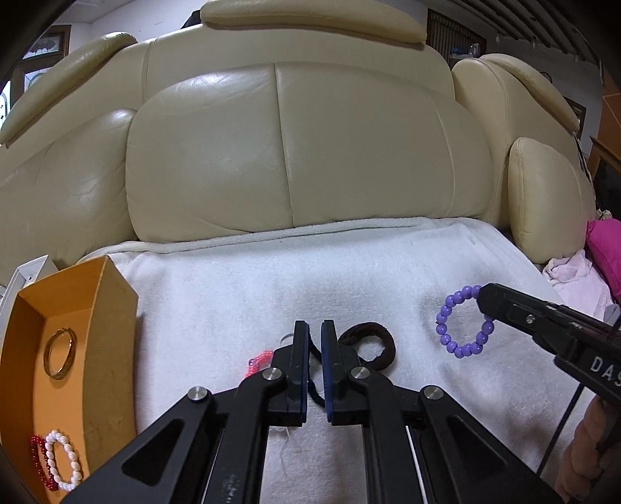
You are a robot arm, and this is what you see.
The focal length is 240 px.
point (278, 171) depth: 264 mm
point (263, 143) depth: 255 mm
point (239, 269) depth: 247 mm
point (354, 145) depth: 275 mm
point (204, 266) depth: 249 mm
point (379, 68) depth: 338 mm
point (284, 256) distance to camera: 263 mm
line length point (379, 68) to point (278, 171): 341 mm
